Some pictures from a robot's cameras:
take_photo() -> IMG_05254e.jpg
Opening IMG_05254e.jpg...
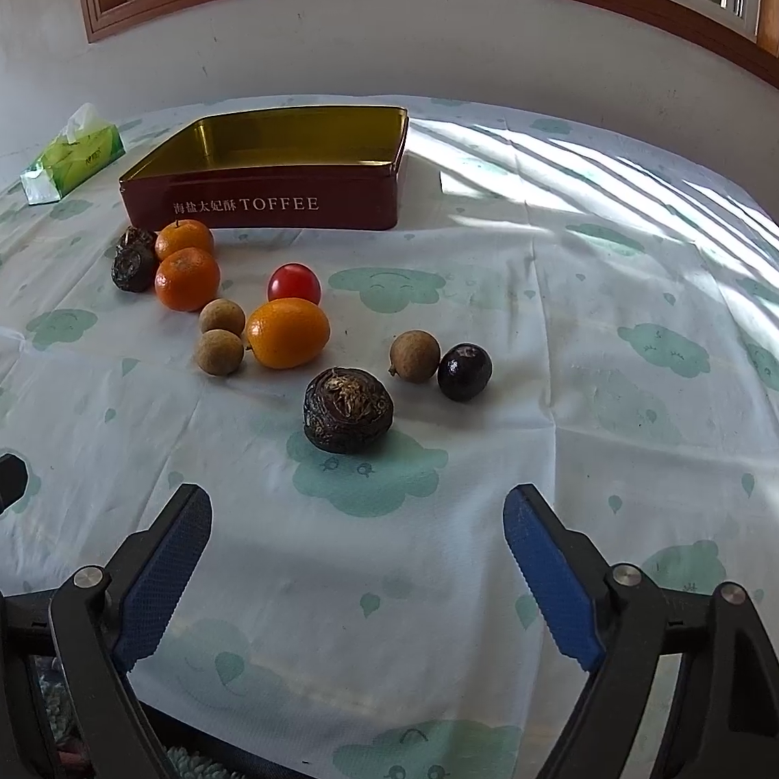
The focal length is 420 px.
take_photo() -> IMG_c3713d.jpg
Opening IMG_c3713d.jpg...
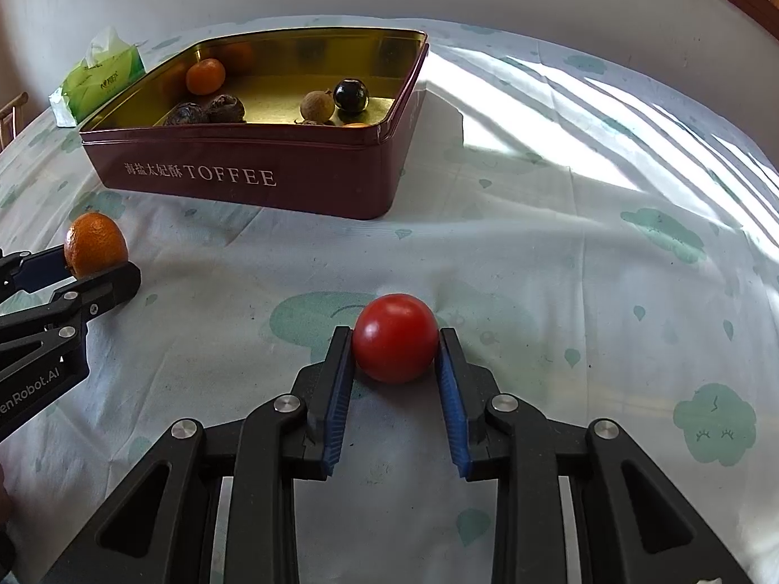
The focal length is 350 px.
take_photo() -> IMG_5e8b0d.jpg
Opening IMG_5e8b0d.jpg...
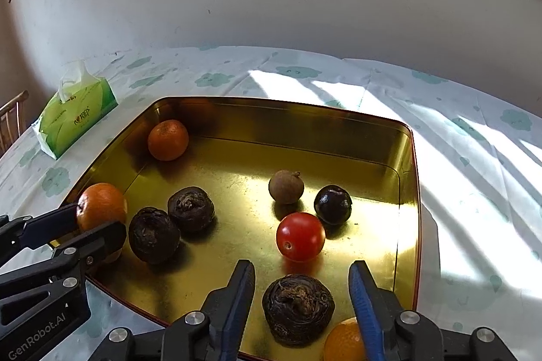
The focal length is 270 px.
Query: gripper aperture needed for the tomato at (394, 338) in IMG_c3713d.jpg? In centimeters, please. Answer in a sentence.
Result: A grasp on the tomato at (394, 338) in IMG_c3713d.jpg requires a jaw opening of about 2.8 centimetres.
